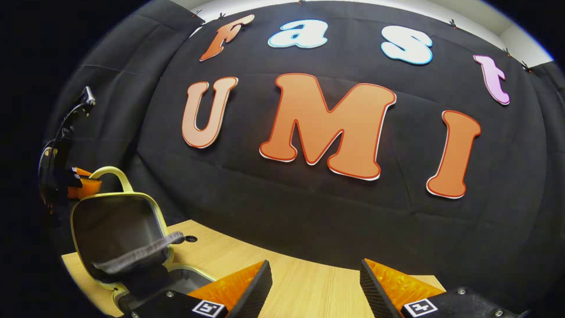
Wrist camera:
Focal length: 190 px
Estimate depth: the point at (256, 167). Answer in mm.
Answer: 598 millimeters.
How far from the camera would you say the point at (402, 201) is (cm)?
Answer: 43.9 centimeters.
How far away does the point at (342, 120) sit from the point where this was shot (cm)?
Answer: 49.8 centimeters.
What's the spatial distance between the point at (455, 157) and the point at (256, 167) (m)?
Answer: 0.628 meters.
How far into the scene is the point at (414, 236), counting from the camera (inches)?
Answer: 16.7 inches.
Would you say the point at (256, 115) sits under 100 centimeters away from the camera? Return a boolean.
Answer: True
